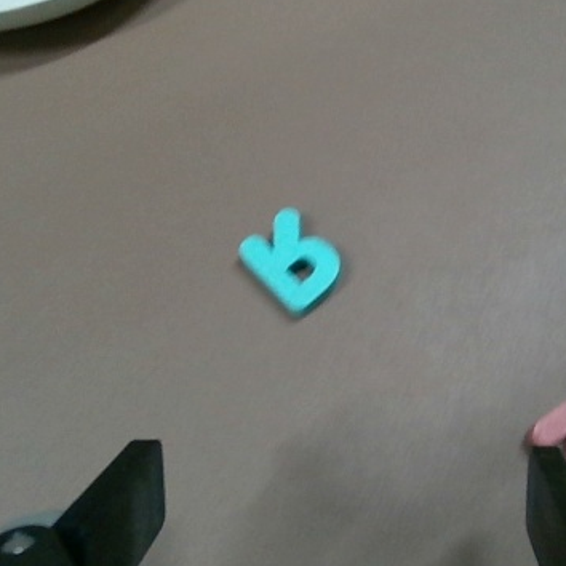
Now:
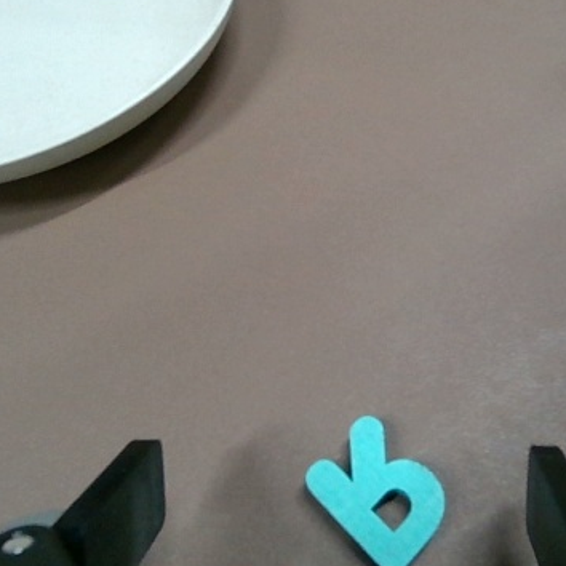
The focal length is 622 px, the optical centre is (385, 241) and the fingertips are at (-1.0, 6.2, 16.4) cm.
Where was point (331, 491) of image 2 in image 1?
[257, 256]
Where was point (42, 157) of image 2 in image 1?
[36, 9]
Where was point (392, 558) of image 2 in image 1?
[298, 299]
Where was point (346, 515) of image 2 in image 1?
[267, 270]
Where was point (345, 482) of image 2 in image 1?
[268, 249]
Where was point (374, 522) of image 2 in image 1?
[287, 275]
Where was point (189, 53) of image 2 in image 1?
out of view
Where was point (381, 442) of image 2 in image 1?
[297, 226]
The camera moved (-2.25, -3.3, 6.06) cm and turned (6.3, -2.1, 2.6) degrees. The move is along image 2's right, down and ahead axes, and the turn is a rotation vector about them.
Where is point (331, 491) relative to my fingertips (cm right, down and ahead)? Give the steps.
Match in image 1: (257, 256)
Lens distortion: small
Corrected for the turn = (257, 256) rotated by (-6.3, 2.1, -2.6) degrees = (282, 330)
Disparity in y = 330 - 491 = -161 px
Pixels from centre = 330 - 241 = 89 px
Depth = (focal length * move down - pixels from centre * move ahead) / disparity = (622 * (-3.3) - 89 * 6.06) / (-161) = (-2052.6 - 539.34) / (-161) = -2591.94 / (-161) = 16.1 cm
Right of the camera = (x - centre x) * depth / focal length = (331 - 385) * 16.1 / 622 = -1.4 cm
Down from the camera = (y - centre y) * depth / focal length = (491 - 241) * 16.1 / 622 = 6.5 cm
Offset = (right, down, depth) - fingertips = (-1.4, 6.5, 16.1) - (-1.0, 6.2, 16.4) = (-0.4, 0.3, -0.3) cm
Would closing now pinch that exact spot? yes
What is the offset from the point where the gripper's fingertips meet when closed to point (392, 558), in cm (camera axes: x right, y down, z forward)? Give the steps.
Match in image 1: (298, 299)
Lens distortion: small
Corrected for the turn = (298, 299) rotated by (-6.3, 2.1, -2.6) degrees = (324, 372)
Disparity in y = 372 - 558 = -186 px
Pixels from centre = 372 - 241 = 131 px
Depth = (focal length * move down - pixels from centre * move ahead) / disparity = (622 * (-3.3) - 131 * 6.06) / (-186) = (-2052.6 - 793.86) / (-186) = -2846.46 / (-186) = 15.3 cm
Right of the camera = (x - centre x) * depth / focal length = (392 - 385) * 15.3 / 622 = 0.2 cm
Down from the camera = (y - centre y) * depth / focal length = (558 - 241) * 15.3 / 622 = 7.8 cm
Offset = (right, down, depth) - fingertips = (0.2, 7.8, 15.3) - (-1.0, 6.2, 16.4) = (1.2, 1.6, -1.1) cm
Would closing now pinch that exact spot? maybe
